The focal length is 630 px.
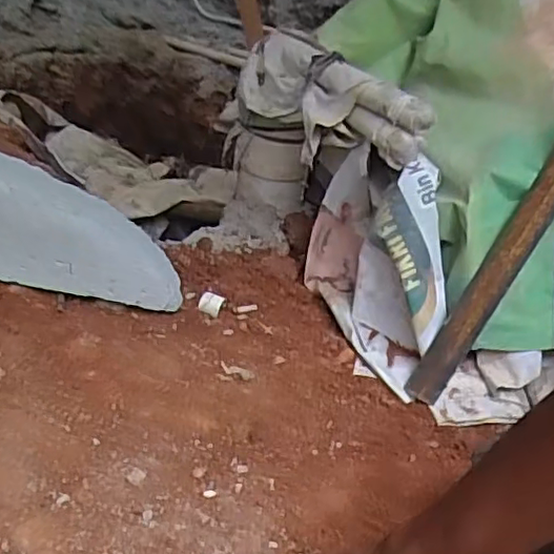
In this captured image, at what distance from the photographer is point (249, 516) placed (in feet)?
1.83

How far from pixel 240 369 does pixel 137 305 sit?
0.533 ft

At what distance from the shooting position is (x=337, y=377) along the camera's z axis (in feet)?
2.42

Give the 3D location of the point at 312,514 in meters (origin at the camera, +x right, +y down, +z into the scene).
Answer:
(0.033, 0.223, 0.575)

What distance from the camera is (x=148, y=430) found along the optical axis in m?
0.61

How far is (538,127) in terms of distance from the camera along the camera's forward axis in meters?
0.81

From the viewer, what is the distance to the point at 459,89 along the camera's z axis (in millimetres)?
890

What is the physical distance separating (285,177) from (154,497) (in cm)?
61.0

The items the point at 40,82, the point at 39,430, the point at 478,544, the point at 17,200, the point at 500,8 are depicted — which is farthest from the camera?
the point at 40,82

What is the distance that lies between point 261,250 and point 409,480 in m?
0.45

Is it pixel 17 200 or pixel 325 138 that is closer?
pixel 17 200

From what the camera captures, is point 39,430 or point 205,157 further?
point 205,157

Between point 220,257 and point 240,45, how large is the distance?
95.9 centimetres

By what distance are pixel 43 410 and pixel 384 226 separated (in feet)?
1.45

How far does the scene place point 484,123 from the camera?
2.756 feet

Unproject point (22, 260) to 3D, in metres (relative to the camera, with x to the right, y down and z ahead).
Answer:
(-0.318, -0.020, 0.763)

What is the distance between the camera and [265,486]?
1.922 feet

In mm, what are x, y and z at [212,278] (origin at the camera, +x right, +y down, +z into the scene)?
(-93, 4, 892)

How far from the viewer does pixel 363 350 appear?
76.7 centimetres

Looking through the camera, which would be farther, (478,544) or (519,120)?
(519,120)

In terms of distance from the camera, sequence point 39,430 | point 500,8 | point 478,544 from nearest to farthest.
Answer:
point 478,544 → point 39,430 → point 500,8

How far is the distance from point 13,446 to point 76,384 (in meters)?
0.09

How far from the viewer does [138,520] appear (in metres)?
0.54
